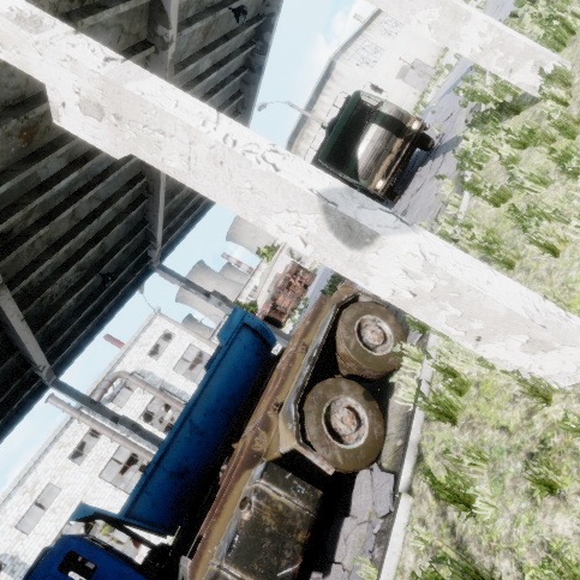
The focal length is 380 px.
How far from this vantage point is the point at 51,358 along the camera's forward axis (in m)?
13.2

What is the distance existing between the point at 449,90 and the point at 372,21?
2395 centimetres

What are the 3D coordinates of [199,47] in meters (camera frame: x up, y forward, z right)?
(7.61, 11.62, -2.83)

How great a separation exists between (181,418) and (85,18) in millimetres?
8579

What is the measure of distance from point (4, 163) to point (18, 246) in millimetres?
2276

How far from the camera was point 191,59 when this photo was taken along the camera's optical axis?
11300mm

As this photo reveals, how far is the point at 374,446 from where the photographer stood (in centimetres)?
553

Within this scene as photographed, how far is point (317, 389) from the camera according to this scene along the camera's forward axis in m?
5.68

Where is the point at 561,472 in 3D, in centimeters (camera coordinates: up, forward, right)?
(-129, 283, 192)

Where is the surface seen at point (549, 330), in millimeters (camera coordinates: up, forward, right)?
(-286, 2819, 1867)

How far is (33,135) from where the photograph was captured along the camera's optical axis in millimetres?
7613

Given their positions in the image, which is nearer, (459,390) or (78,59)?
(78,59)

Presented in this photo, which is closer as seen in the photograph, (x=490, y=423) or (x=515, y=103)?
(x=490, y=423)

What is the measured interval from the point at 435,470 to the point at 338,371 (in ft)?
8.57

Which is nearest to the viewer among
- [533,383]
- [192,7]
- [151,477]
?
[533,383]

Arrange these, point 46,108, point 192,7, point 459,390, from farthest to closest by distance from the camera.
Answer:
point 192,7, point 46,108, point 459,390

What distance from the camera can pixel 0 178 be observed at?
736cm

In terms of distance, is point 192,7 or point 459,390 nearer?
point 459,390

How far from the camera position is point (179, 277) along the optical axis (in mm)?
16889

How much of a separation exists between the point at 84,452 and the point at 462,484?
44959 millimetres

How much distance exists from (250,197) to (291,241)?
50 cm

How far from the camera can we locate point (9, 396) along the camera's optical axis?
1220cm

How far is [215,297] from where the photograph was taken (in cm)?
1657
